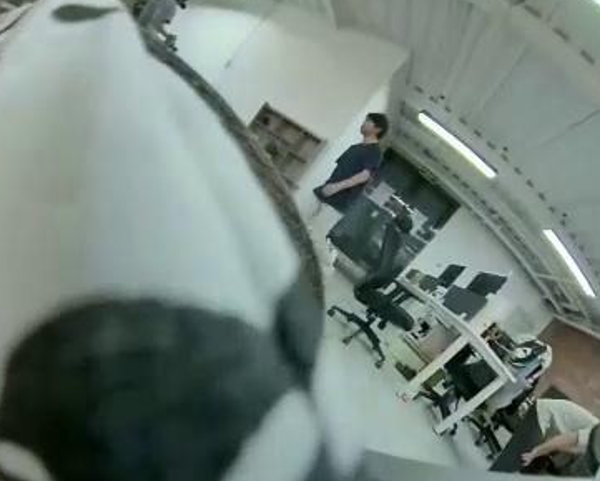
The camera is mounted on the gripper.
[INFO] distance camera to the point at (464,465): 4.5 feet
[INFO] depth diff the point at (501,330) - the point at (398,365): -2.5 feet
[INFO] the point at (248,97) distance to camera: 9.7 feet
